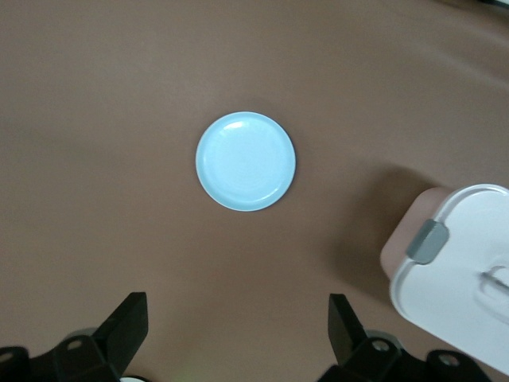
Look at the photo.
Aligning the fingers with the light blue plate at column 244, row 153, as seen in the wrist camera, takes a vertical move of 4.0 inches up.
Only counting the approach direction, the light blue plate at column 244, row 153 is forward of the fingertip plane by 17.0 inches.
